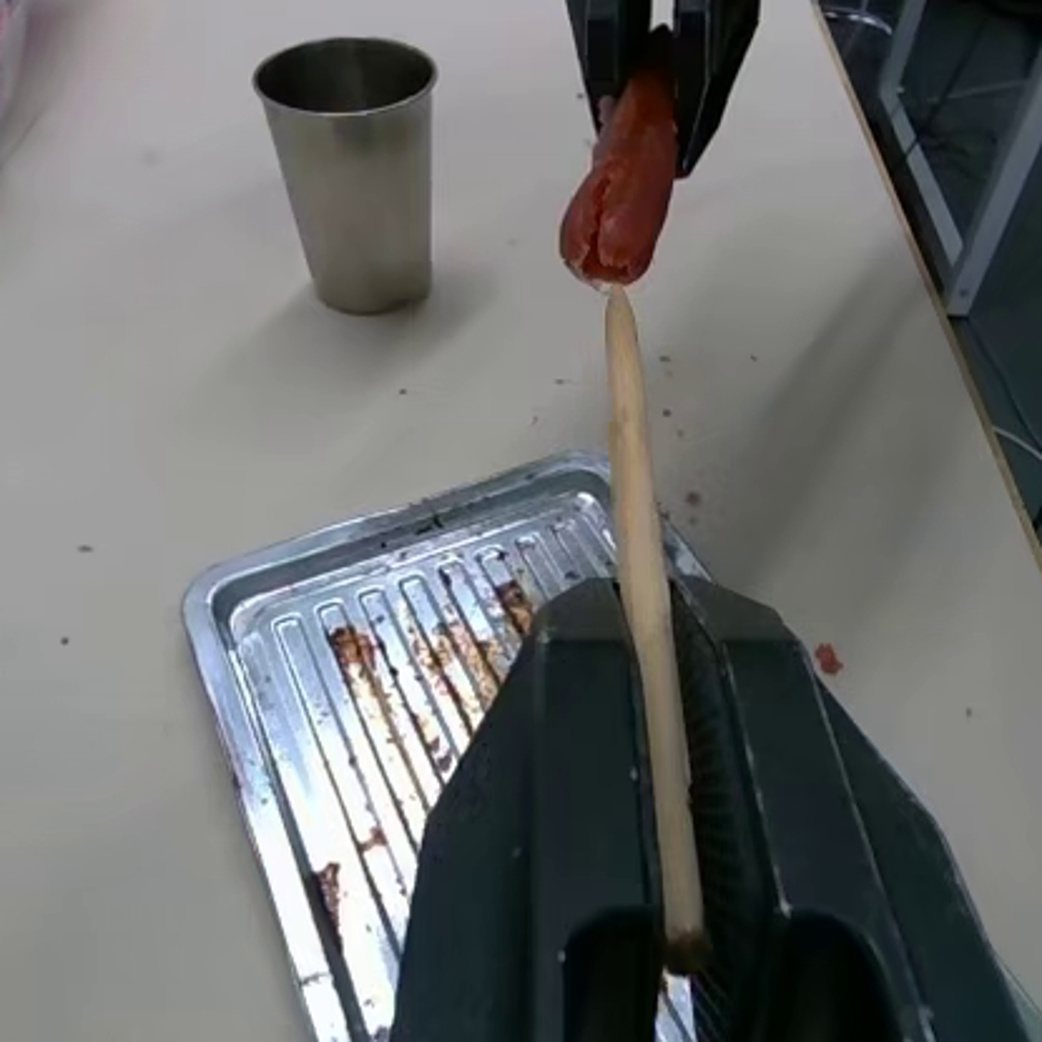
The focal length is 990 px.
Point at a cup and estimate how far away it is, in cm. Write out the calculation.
Position in the image: (352, 171)
Edge pixels: (345, 38), (345, 312)
Size in pixels = 312 − 38 = 274 px
Physical size ≈ 9.9 cm
Distance from the camera = focal length × physical size ÷ size in pixels = 990 × 9.9 ÷ 274 = 35.8 cm
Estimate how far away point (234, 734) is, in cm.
25.3
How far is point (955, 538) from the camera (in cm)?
31.5
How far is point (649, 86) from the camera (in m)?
0.20
